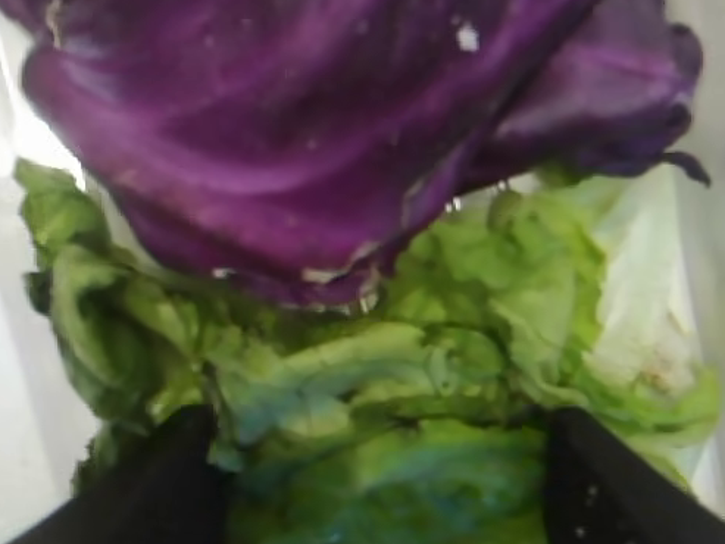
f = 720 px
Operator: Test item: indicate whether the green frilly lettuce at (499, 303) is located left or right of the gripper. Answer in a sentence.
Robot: Aligning the TCP with the green frilly lettuce at (499, 303) requires a shift to the right.
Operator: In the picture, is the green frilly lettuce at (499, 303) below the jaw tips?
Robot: Nope.
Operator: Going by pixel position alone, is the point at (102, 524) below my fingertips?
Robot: Yep.
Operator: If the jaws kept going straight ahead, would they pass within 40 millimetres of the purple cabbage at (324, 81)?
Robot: nope
